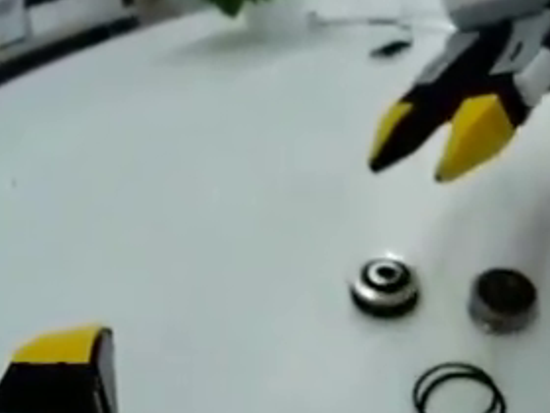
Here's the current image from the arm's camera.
### What's the depth of the counter at (89,183) in this frame, in metres? Round it. Leave out the unit.
0.41

### What's the camera depth reading for the spot at (291,97), in metres? Round it. Leave out the unit.
0.55

### What's the range from the camera to the spot at (242,229), in metres? Round it. Leave out the unit.
0.33

### whats closer to the camera the spot at (232,32) or the spot at (283,240)
spot at (283,240)

### Can you measure the spot at (417,402) to the counter at (89,183), in metres? Round it. Leave out the unit.
0.37

### Estimate the real-world distance between the spot at (232,32) and the spot at (242,229). In metres, please. Round it. Leave out the unit.
0.79

### Is the spot at (417,402) or the spot at (16,42) the nearer one?
spot at (417,402)

### How far is the spot at (291,97) away from the spot at (16,42), in metres? Round it. Leave out the unit.
2.06

